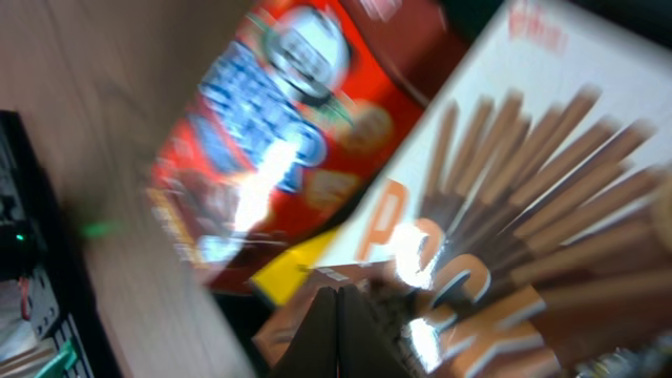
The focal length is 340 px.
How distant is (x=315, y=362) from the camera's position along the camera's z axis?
60mm

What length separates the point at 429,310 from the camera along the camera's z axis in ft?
0.325

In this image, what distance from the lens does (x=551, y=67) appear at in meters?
0.083

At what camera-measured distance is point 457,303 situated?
95 mm

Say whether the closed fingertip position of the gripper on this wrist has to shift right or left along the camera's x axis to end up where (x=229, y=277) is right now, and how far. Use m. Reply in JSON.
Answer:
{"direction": "left", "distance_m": 0.044}

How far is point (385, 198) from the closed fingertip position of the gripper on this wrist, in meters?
0.038

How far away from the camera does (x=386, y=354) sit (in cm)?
6.4

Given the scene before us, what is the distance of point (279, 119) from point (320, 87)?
1.9 centimetres

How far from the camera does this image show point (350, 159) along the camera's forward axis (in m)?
0.121

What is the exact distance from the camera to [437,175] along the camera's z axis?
0.099 m

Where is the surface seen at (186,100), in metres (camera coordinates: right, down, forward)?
(-0.123, -0.073, 0.285)

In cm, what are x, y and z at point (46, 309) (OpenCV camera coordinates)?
(-29.9, 12.8, 35.3)

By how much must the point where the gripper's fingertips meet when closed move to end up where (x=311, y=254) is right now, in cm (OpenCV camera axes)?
(-0.8, -0.8, 4.3)

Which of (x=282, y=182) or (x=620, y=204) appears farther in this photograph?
(x=282, y=182)

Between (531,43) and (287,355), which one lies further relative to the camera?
(531,43)

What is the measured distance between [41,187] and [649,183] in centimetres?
54.0

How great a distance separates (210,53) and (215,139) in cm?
16.7

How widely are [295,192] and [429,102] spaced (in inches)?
2.22

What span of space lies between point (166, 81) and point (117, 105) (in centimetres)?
8.0

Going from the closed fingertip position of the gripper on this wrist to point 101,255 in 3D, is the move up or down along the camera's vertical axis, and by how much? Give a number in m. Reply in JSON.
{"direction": "down", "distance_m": 0.037}

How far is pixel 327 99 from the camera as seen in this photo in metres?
0.115

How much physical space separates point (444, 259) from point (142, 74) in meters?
0.328

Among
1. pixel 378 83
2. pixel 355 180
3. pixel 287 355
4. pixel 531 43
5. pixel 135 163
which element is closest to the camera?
pixel 287 355

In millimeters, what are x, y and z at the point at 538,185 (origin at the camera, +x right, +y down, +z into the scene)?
(52, 0, 85)

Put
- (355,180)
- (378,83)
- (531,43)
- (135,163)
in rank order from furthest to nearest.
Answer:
1. (135,163)
2. (355,180)
3. (378,83)
4. (531,43)

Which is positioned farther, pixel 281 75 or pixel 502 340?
pixel 281 75

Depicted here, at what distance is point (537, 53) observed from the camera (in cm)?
8.4
